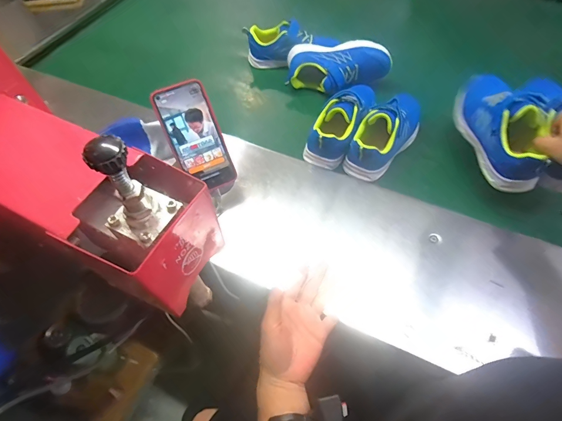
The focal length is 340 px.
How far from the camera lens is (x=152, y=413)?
0.920 meters

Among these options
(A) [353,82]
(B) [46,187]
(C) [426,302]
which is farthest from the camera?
(A) [353,82]

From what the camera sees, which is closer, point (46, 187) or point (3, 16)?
point (46, 187)

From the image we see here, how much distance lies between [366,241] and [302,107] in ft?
1.048

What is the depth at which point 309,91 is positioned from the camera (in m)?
0.720

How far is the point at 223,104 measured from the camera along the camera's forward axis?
757mm

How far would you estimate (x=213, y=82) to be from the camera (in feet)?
2.584

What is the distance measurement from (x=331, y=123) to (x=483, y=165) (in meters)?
0.256

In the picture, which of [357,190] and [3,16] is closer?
[357,190]

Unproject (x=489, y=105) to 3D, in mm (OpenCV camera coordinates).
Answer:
(333, -168, 536)

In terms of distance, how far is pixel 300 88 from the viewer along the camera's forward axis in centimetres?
72.8

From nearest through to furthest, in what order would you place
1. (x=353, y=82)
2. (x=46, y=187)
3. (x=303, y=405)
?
(x=46, y=187) → (x=303, y=405) → (x=353, y=82)

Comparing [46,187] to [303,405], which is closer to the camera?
[46,187]

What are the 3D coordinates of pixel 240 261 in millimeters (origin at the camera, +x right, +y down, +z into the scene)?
(-64, 80, 529)

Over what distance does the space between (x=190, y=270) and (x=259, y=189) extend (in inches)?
13.65

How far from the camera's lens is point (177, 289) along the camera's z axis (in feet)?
0.776

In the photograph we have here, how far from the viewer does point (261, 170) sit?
1.943 ft

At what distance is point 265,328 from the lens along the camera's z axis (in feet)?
1.289

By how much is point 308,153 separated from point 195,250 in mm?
404

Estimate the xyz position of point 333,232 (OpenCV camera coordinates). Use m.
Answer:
(0.086, 0.036, 0.552)

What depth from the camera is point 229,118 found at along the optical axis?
0.742 metres

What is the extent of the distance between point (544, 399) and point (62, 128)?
40.7 centimetres

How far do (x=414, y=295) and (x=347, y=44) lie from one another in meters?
0.510
